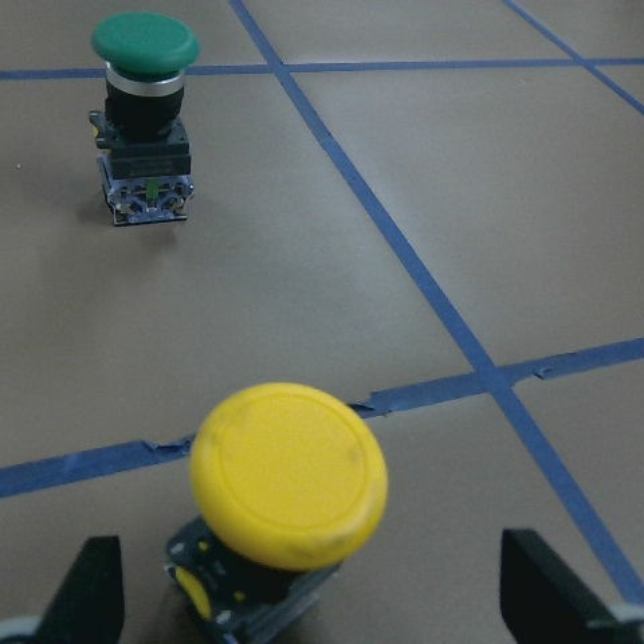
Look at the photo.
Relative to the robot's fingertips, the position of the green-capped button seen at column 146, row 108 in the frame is higher.
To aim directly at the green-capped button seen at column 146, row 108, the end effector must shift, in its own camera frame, up.
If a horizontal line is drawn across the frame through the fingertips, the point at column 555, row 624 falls below it.
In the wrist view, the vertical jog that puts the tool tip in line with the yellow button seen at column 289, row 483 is 0.033 m up.
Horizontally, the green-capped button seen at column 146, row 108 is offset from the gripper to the left.
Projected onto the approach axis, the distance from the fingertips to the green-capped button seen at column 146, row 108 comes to 0.085 m.
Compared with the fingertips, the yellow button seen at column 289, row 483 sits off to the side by 0.007 m left.
